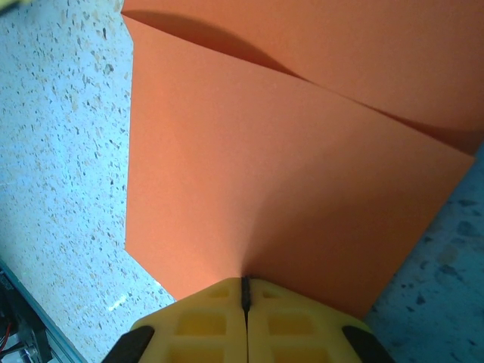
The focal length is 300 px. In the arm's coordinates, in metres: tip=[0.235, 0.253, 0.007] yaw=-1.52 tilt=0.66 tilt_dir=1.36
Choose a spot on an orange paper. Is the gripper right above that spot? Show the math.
Orange paper: at (287, 166)
Where the gripper would land: (250, 291)
Gap right in the picture ≈ 0.012 m
Gap up in the picture ≈ 0.042 m
Picture right, in the arm's axes = (cos(yaw), sin(yaw)) = (cos(-1.52), sin(-1.52)) = (0.051, -0.999)
Picture up, in the arm's axes = (-sin(yaw), cos(yaw)) = (0.999, 0.051)
Move = gap right · picture right + gap up · picture up = 0.012 · (0.051, -0.999) + 0.042 · (0.999, 0.051) = (0.043, -0.010) m
Goal = tip + move = (0.235, 0.253) + (0.043, -0.010) = (0.278, 0.243) m
Distance to move = √(0.043² + (-0.010)²) = 0.044 m
Lined up (within 0.02 m)? 0.044 ≥ 0.02, so no
